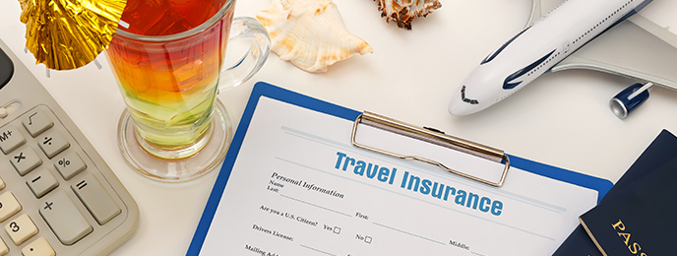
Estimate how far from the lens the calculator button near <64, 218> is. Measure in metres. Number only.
0.362
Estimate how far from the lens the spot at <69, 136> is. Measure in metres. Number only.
0.386
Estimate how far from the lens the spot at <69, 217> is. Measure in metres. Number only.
0.363
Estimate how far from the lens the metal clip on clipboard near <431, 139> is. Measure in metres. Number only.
0.414
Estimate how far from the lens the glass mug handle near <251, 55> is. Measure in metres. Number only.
0.382
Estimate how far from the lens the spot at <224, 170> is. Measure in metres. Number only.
0.401
